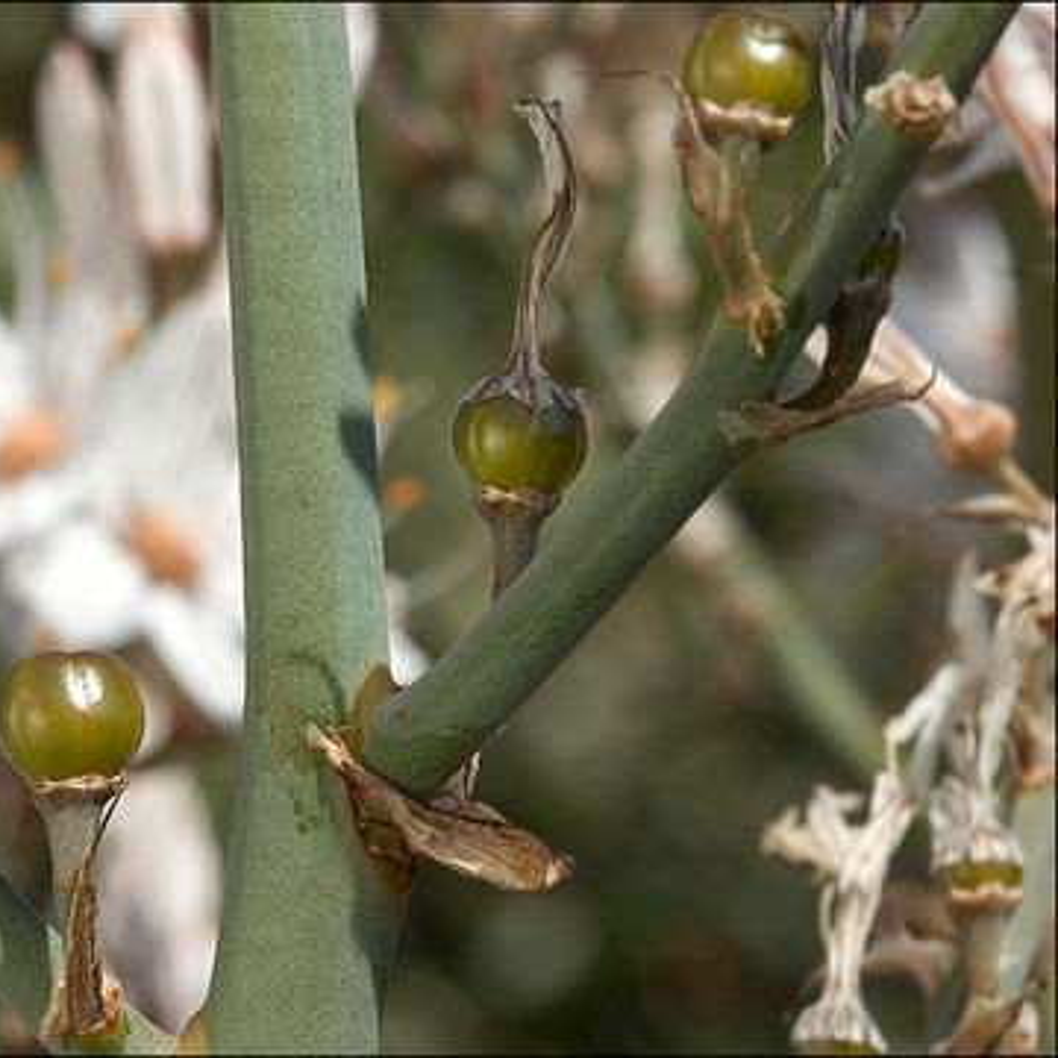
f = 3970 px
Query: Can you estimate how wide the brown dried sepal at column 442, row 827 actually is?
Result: 0.2 inches
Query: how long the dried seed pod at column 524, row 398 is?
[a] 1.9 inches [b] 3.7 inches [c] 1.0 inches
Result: c
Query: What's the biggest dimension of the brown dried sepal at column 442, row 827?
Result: 0.6 inches
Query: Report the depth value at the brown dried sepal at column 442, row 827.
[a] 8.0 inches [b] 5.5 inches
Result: a
